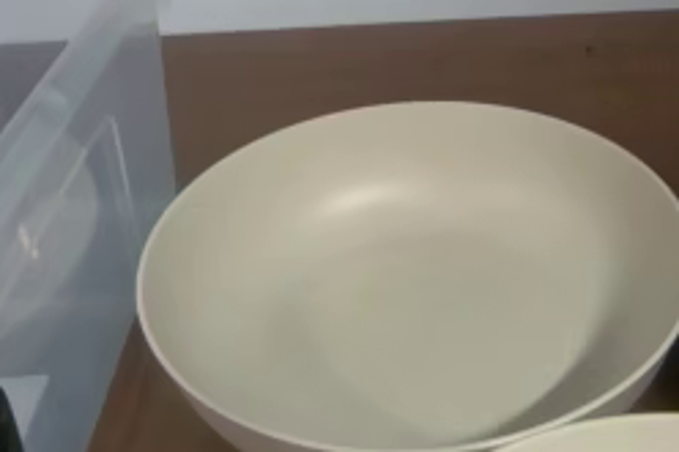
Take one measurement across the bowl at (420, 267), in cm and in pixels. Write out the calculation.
Real size ≈ 19.6 cm
Edges: (173, 378), (666, 187)
Size in pixels = sqrt((666 - 173)^2 + (378 - 187)^2) = 529 px
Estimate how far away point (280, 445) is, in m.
0.26
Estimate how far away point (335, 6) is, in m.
0.62
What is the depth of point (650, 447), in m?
0.26
